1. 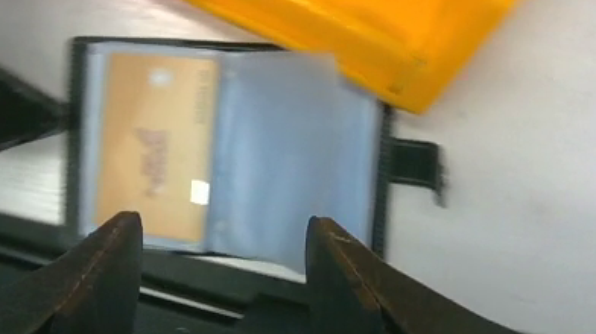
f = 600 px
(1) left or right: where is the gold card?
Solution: Left.
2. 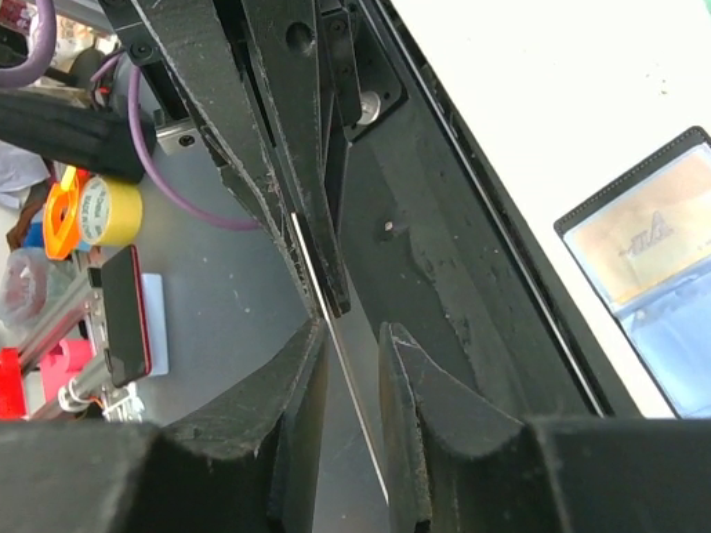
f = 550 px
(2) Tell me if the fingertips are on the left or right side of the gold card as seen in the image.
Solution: Left.
